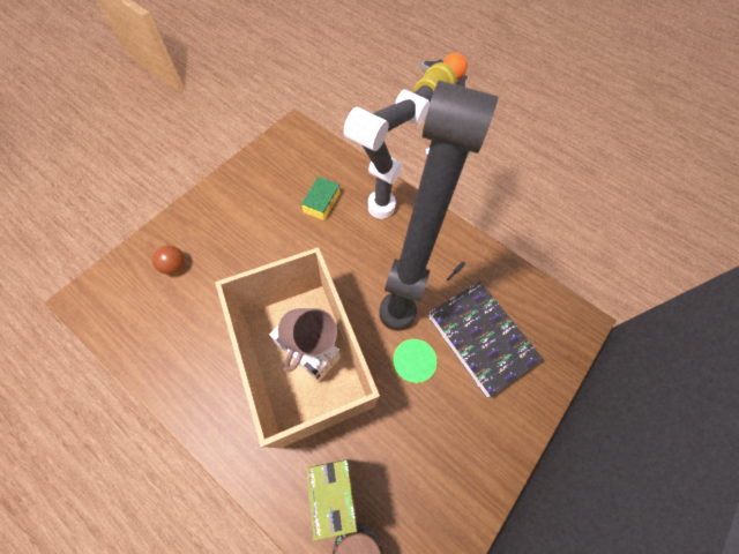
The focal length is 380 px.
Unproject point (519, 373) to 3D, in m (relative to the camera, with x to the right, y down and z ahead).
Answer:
(0.312, 0.201, 0.802)

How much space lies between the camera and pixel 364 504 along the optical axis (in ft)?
2.342

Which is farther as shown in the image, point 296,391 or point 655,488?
point 296,391

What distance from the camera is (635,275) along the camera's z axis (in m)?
1.786

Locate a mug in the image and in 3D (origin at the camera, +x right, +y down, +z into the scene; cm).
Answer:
(306, 334), at (-12.2, 11.1, 74.8)

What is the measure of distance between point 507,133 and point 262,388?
1.970 metres

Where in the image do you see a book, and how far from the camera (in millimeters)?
[484, 338], 831 millimeters

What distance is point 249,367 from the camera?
0.697 meters

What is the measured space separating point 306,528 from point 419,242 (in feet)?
1.811

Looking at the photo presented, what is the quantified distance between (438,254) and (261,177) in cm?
50.7

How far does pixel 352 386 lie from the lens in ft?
2.626

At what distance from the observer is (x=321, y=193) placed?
95.9 centimetres

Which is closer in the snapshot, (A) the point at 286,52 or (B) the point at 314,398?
(B) the point at 314,398

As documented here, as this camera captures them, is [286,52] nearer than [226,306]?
No

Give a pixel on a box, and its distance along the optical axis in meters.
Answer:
(331, 500), 0.565 meters

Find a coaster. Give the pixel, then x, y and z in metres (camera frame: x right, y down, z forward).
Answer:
(415, 360), at (0.098, 0.180, 0.827)

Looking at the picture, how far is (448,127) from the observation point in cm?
41.8

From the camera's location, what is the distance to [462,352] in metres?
0.816

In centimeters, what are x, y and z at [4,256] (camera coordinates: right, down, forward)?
(-162.0, -9.0, 170.4)

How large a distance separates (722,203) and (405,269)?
2.237 metres

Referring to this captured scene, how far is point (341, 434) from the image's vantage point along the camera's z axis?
2.503ft
